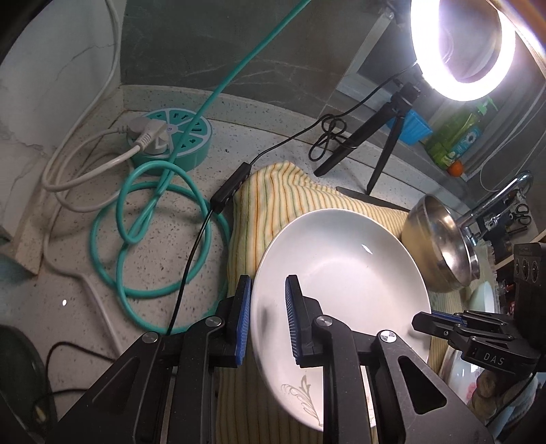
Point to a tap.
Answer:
(494, 201)

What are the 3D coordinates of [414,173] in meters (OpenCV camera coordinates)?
(0.361, -0.133, 0.422)

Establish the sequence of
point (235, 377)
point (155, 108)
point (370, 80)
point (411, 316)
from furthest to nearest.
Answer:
point (370, 80) → point (155, 108) → point (411, 316) → point (235, 377)

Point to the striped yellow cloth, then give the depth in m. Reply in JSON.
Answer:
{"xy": [273, 195], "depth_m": 0.218}

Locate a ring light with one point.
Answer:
[464, 47]

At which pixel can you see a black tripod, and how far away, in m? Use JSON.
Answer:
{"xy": [385, 151], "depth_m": 0.274}

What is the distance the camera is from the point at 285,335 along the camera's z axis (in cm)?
13.0

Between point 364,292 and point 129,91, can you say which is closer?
point 364,292

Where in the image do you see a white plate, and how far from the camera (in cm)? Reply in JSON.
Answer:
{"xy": [341, 293], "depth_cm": 17.0}

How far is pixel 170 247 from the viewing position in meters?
0.190

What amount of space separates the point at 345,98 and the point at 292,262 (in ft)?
1.270

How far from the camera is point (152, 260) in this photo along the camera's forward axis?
0.177 metres

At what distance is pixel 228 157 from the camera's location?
27.8 cm

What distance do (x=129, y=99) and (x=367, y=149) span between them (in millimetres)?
457

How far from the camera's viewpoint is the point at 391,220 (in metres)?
0.288

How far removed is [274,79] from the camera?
0.267 meters

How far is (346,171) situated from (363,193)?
2.11 inches

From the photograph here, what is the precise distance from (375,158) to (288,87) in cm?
23.6

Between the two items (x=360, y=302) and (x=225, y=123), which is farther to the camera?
(x=225, y=123)

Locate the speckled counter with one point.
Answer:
(68, 266)

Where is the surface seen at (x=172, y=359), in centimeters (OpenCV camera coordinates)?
(-3.6, 4.9, 6.1)

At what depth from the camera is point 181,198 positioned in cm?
22.1

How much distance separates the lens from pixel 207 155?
0.877ft
